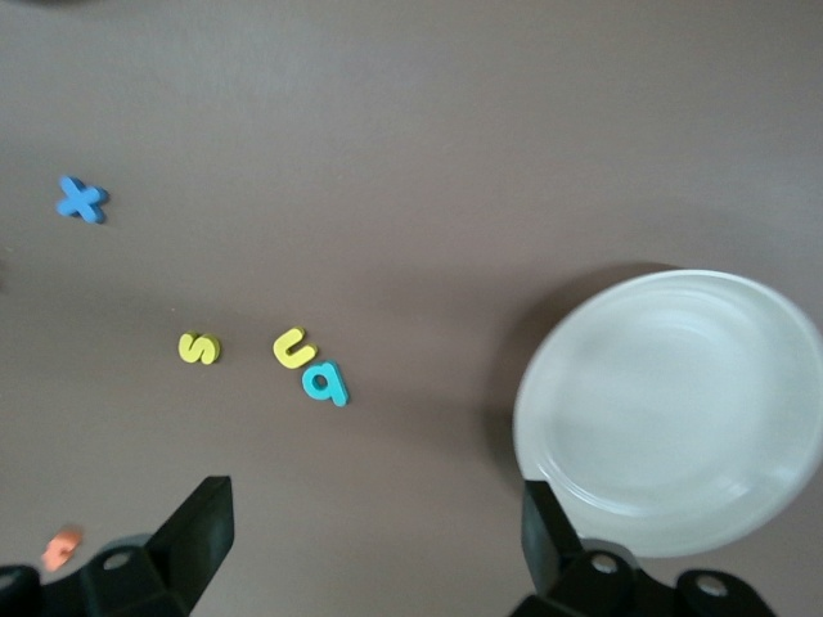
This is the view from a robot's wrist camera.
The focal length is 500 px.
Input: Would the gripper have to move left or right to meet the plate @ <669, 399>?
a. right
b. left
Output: a.
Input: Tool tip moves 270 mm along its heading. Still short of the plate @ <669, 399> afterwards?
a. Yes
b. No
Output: b.
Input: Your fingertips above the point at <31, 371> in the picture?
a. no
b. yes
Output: a.
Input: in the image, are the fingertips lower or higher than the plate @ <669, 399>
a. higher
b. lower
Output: b.
